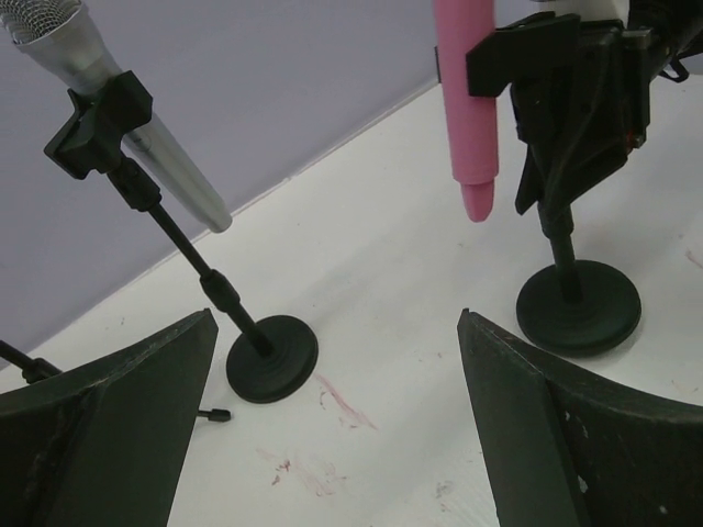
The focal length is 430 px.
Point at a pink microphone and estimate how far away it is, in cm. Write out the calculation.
Location: (465, 21)
Edge pixels: (446, 111), (496, 109)
Span in the image = sqrt((496 - 446)^2 + (111 - 109)^2) = 50 px
Real span ≈ 3.3 cm
Depth = focal length * real span / span in the image = 430 * 3.3 / 50 = 28.4 cm
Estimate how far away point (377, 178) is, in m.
0.685
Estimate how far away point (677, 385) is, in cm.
36.3
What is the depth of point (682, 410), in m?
0.067
